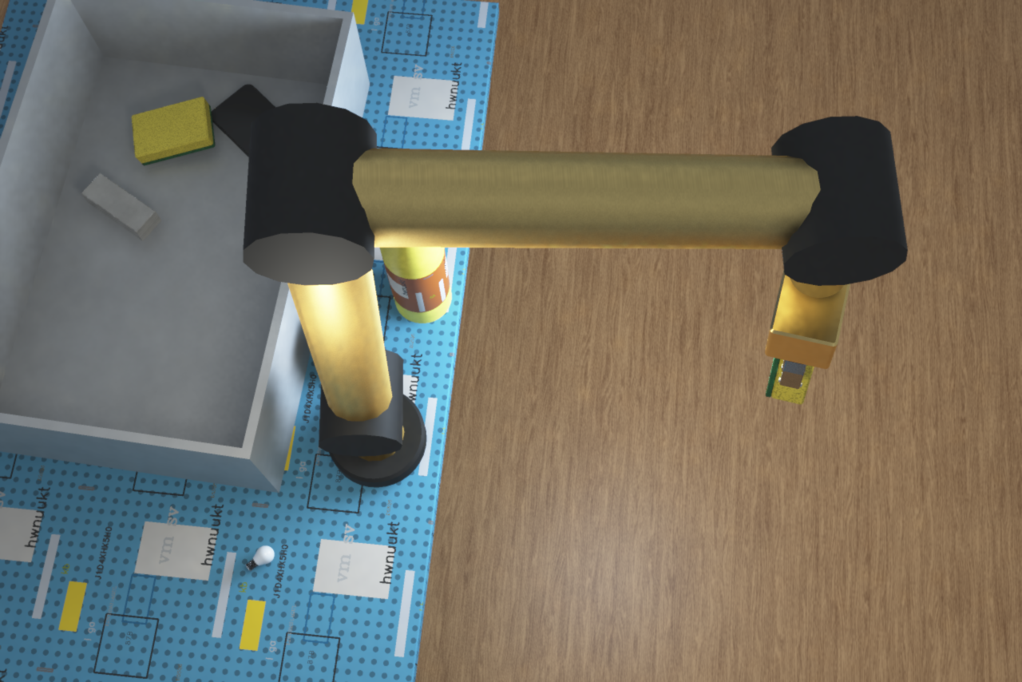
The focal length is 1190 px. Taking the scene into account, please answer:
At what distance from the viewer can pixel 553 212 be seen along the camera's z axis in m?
0.871

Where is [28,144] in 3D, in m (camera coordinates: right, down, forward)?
(-0.621, -0.253, 1.528)

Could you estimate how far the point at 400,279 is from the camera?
1.436 meters

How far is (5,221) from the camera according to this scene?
4.915 feet

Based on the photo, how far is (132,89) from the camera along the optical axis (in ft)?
5.558

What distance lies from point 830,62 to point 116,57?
1683 mm

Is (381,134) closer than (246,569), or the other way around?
(246,569)

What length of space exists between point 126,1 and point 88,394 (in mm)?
521

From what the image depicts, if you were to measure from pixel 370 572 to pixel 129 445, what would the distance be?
327 mm

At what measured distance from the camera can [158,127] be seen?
163.6 centimetres

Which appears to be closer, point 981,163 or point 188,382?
point 188,382

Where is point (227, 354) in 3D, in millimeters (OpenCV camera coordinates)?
(-372, 18, 1555)

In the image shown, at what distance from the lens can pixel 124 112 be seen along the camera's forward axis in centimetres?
168.2

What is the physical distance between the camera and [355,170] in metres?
0.849

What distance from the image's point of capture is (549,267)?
2577 mm

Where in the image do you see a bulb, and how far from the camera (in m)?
(261,557), 1.446 m

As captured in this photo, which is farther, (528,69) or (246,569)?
(528,69)

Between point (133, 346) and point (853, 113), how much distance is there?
1786 mm
